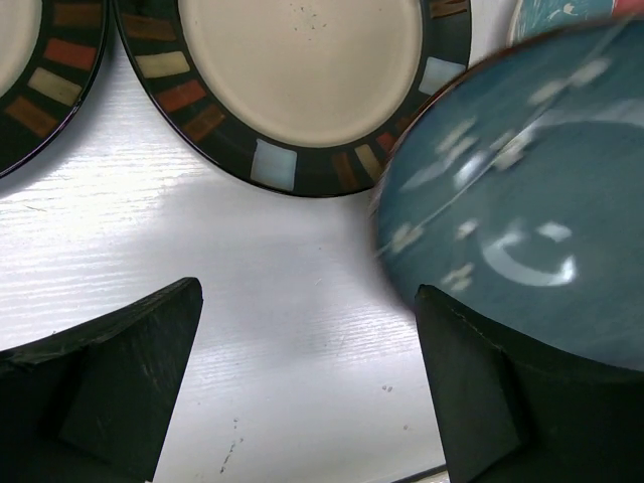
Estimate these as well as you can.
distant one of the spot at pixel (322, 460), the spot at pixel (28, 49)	spot at pixel (322, 460)
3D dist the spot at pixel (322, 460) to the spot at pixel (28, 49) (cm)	32
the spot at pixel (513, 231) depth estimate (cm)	22
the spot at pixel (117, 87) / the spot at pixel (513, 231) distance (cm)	24
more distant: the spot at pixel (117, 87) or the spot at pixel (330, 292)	spot at pixel (330, 292)
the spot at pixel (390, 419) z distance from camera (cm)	31
